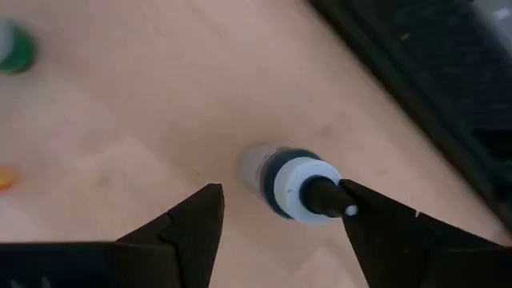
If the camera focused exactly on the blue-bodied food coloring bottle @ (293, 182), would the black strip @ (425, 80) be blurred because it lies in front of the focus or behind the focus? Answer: behind the focus
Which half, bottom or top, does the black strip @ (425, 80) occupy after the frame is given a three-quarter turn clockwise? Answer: top
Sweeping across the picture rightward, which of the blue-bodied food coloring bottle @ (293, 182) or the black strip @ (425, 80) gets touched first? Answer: the blue-bodied food coloring bottle
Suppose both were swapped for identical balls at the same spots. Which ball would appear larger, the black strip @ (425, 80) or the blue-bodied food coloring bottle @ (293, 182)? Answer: the blue-bodied food coloring bottle
